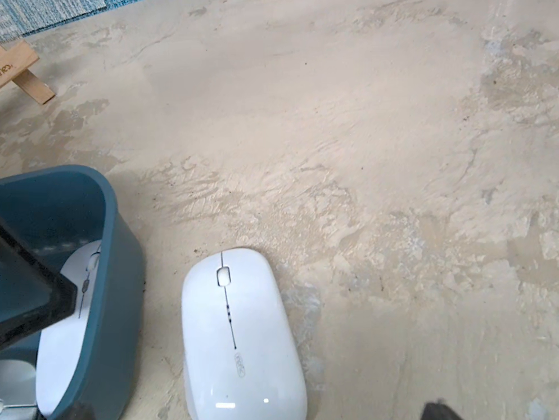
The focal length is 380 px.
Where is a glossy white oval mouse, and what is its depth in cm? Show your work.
Position in the image: (241, 351)
Edge pixels: (183, 366), (295, 344)
Apparent size = √((295 - 183)² + (366 - 344)²) = 114 px
Real size ≈ 6.0 cm
Distance from the camera = focal length · real size / apparent size = 380 · 6.0 / 114 = 20.0 cm
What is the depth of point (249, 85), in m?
0.354
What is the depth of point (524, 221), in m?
0.228
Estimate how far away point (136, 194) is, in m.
0.312
